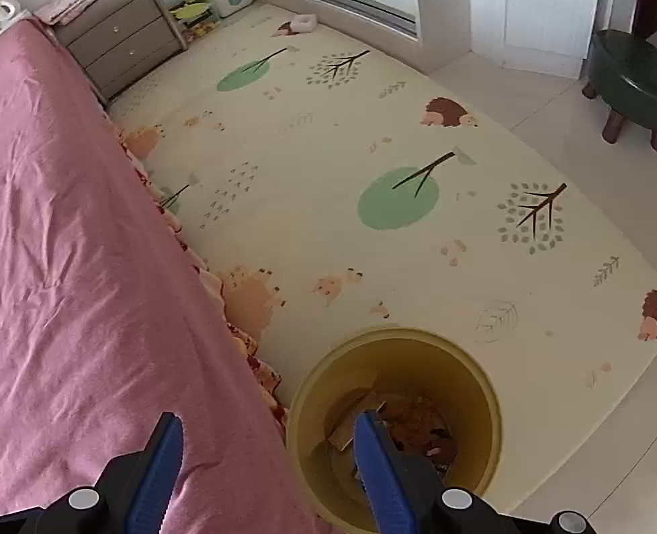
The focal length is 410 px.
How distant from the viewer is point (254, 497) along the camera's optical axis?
0.286 metres

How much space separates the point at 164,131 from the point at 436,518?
4.671 feet

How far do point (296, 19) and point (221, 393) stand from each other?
59.97 inches

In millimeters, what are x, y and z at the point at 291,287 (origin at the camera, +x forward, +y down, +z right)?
(918, 45, -83)

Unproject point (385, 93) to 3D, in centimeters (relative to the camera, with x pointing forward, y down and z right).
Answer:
(116.7, -52.6, 18.6)

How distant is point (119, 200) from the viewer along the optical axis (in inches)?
21.01

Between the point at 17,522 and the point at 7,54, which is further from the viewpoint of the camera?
the point at 7,54

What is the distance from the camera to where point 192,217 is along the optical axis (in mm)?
1063

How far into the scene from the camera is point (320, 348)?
2.769 ft

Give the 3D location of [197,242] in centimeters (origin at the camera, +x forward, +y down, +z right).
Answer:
(101.7, -6.6, -33.1)

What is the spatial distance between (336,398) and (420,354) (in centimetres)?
18.5

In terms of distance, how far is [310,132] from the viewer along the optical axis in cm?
113.5

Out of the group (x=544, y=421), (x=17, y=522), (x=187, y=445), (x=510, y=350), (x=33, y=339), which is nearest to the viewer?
(x=17, y=522)

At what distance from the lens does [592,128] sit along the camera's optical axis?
3.303 ft

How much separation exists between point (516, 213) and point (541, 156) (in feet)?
0.729

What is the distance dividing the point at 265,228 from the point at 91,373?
2.325 ft

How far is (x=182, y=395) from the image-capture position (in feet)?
1.059

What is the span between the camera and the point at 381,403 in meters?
0.735

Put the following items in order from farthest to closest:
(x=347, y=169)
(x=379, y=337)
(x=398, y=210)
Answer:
1. (x=347, y=169)
2. (x=398, y=210)
3. (x=379, y=337)

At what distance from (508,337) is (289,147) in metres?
0.746

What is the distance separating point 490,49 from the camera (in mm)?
1152

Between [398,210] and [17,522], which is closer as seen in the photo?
[17,522]

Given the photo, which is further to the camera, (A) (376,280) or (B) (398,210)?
(B) (398,210)
